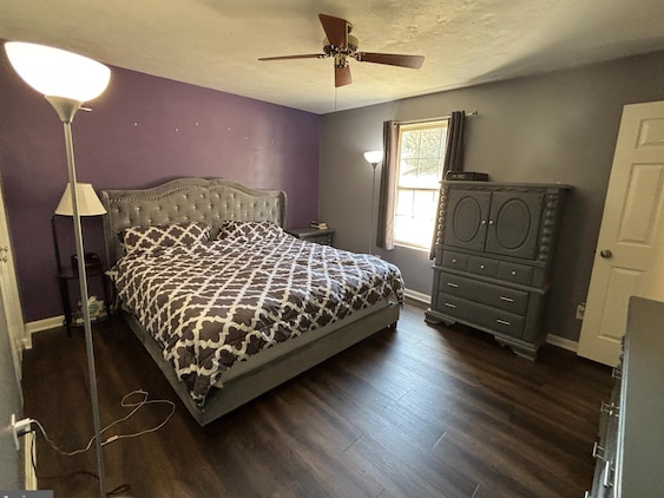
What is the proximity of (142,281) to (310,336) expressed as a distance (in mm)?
1393

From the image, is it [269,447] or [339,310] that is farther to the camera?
[339,310]

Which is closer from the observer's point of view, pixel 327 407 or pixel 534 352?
pixel 327 407

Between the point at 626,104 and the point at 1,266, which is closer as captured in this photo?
the point at 1,266

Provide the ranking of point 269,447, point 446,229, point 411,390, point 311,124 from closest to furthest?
point 269,447, point 411,390, point 446,229, point 311,124

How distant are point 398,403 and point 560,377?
1.39 m

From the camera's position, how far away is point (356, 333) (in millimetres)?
2645

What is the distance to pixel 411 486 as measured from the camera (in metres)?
1.54

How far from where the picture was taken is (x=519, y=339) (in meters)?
2.68

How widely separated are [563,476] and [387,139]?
3429mm

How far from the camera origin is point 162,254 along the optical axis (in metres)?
2.98

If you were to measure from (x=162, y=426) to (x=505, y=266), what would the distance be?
286 centimetres

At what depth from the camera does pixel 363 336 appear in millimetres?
2732

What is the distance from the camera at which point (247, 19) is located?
75.3 inches

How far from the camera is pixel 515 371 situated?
246cm

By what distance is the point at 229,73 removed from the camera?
297 centimetres

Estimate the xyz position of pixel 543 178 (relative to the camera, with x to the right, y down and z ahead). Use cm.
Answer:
(199, -67, 278)

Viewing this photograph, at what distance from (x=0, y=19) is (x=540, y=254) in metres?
4.36

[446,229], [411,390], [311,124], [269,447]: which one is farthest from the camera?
[311,124]

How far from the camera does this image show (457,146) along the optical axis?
10.5 feet

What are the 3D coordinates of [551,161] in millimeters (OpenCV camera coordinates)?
(2020, -813, 2705)

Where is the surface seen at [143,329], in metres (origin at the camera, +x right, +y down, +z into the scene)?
(-1.48, 0.63, 2.44)

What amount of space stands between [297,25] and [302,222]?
313 centimetres
